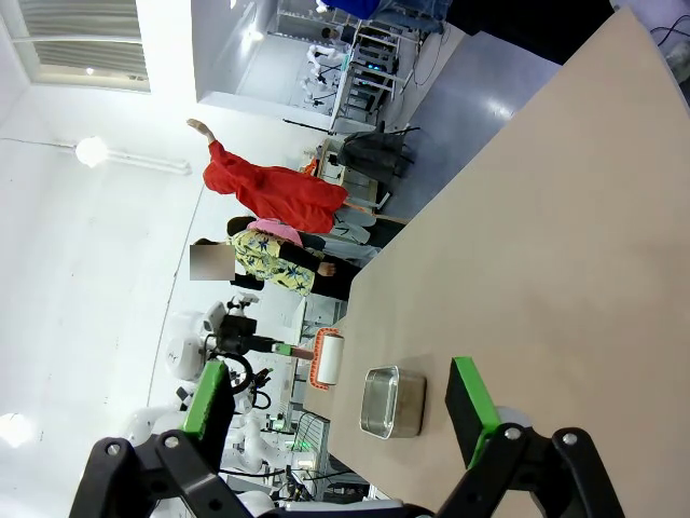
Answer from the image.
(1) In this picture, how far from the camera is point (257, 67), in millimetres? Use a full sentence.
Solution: Point (257, 67) appears at a camera distance of 4222 mm.
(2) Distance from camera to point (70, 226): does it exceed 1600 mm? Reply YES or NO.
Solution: YES
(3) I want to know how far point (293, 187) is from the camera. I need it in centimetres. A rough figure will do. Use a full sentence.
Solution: Point (293, 187) lies at roughly 245 cm from the camera.
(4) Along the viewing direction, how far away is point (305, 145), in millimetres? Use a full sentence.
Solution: From the lens, point (305, 145) is about 4131 mm away.
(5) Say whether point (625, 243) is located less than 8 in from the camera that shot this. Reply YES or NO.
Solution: NO
